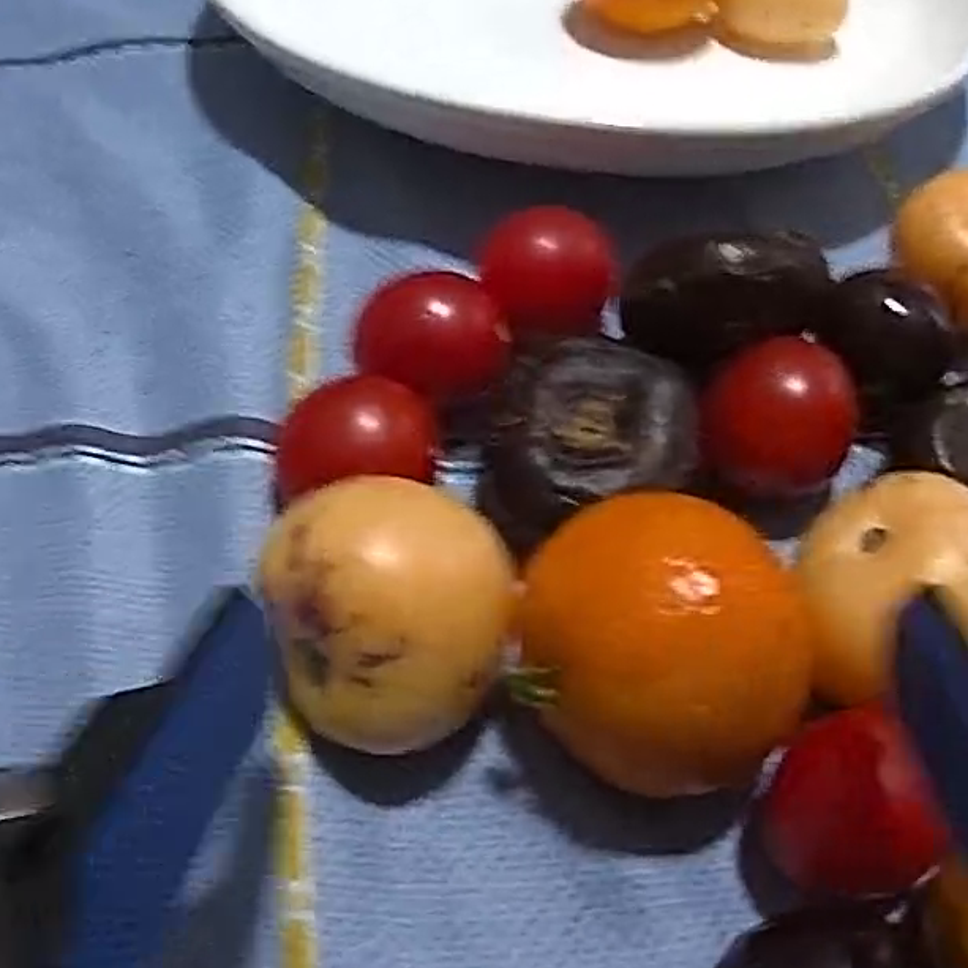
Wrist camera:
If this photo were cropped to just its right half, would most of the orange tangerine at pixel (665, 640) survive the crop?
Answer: yes
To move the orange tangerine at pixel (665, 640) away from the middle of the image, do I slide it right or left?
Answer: right
